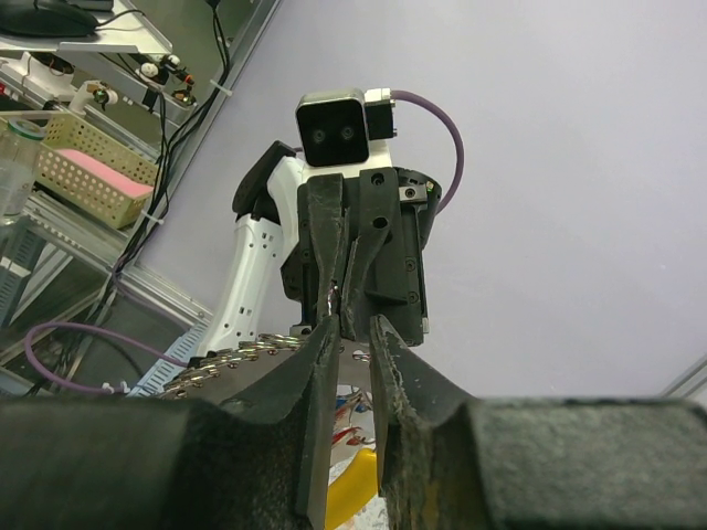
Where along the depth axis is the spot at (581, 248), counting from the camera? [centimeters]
roughly 76.7 cm
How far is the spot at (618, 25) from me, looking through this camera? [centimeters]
roughly 64.4 cm
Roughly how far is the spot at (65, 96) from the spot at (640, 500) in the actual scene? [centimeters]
roughly 143.5 cm
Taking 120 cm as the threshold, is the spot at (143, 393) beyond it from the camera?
no
